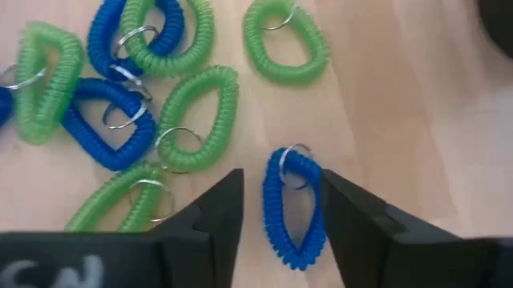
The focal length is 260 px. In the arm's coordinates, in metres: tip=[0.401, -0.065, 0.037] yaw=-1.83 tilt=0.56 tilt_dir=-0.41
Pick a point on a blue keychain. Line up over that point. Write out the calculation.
Blue keychain: pixel (294, 209)
Spot straight below the gripper: (272, 190)
Gap right in the picture ≈ 0.013 m
Gap up in the picture ≈ -0.010 m
Picture right, in the arm's axes = (cos(yaw), sin(yaw)) = (cos(-1.83), sin(-1.83)) = (-0.256, -0.967)
Picture up, in the arm's axes = (-sin(yaw), cos(yaw)) = (0.967, -0.256)
Move = gap right · picture right + gap up · picture up = 0.013 · (-0.256, -0.967) + (-0.010) · (0.967, -0.256) = (-0.013, -0.010) m
Goal = tip + move = (0.401, -0.065) + (-0.013, -0.010) = (0.388, -0.075) m
Length of the move = √((-0.013)² + (-0.010)²) = 0.016 m
Lined up to begin with (within 0.02 m)? 0.016 < 0.02, so yes
